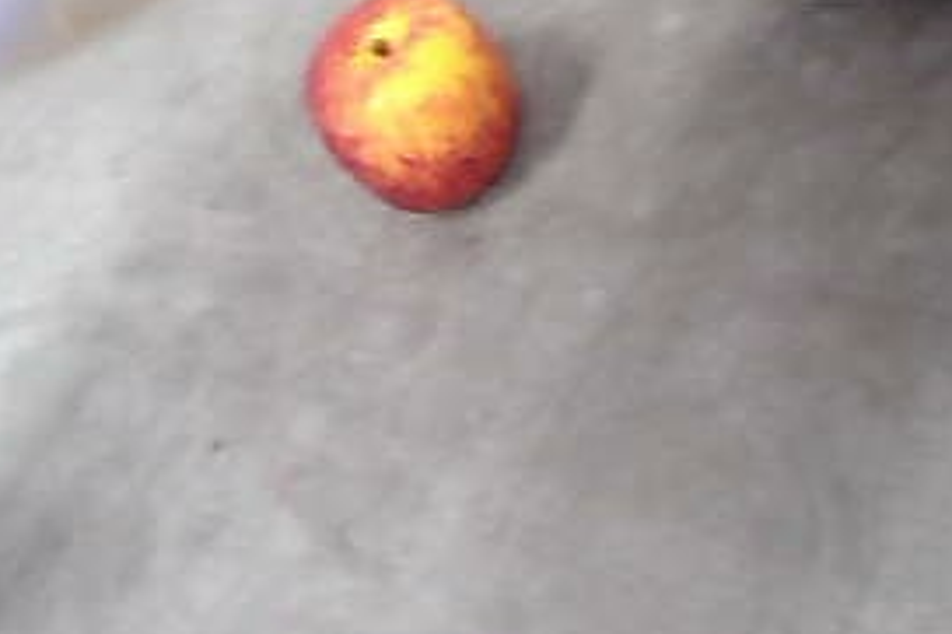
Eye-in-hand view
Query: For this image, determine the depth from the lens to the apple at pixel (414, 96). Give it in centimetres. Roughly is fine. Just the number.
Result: 53
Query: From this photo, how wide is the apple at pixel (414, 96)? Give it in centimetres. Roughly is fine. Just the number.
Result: 8
